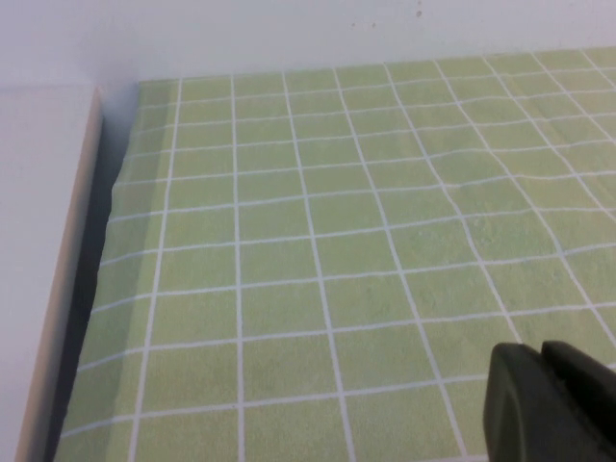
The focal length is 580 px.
The camera's distance to the surface at 328,269 comes out to 36.8cm.
The camera's distance to the pale slab located at 38,269 comes out to 37.7cm.
The camera's distance to the surface at 188,320 comes out to 33.8cm.
